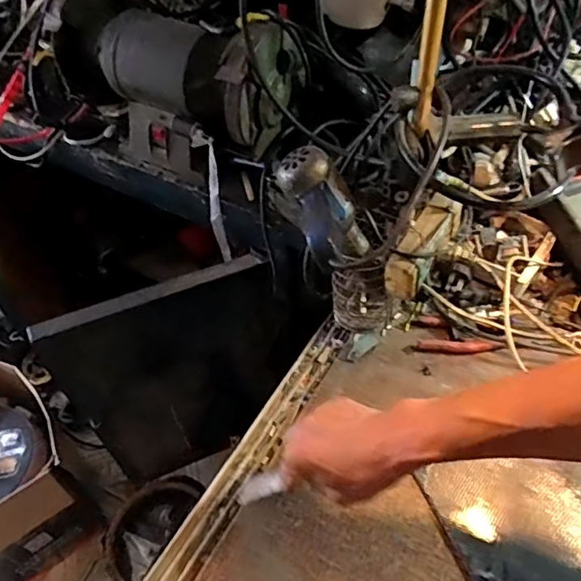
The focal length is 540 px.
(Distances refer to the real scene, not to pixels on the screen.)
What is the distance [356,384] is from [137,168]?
1.729 ft

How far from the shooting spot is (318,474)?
43.5 cm

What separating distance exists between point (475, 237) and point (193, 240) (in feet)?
2.056

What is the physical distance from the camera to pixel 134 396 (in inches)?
40.59

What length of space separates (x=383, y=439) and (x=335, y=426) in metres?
0.046

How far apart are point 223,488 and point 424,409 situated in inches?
10.29

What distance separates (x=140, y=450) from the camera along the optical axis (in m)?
1.109

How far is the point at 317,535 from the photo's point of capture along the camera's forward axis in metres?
0.524

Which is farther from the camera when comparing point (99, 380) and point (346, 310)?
point (99, 380)

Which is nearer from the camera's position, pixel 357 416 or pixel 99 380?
pixel 357 416

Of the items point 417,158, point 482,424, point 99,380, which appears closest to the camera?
point 482,424

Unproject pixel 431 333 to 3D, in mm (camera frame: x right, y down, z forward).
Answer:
(177, 55, 674)

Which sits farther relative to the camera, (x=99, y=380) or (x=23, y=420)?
(x=23, y=420)

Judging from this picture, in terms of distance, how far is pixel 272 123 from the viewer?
0.760 meters

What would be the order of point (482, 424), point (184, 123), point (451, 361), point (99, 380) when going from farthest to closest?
point (99, 380) > point (184, 123) > point (451, 361) > point (482, 424)

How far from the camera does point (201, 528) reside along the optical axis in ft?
1.795

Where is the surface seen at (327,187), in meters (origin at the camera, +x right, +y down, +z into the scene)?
(0.036, -0.102, 0.541)

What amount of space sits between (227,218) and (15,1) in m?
0.647

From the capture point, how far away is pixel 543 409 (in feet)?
1.201

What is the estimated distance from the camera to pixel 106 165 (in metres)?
0.932

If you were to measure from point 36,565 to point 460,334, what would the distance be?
3.517ft

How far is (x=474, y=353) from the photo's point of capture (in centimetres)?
66.0

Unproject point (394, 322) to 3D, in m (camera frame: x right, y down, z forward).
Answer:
(0.133, 0.041, 0.689)
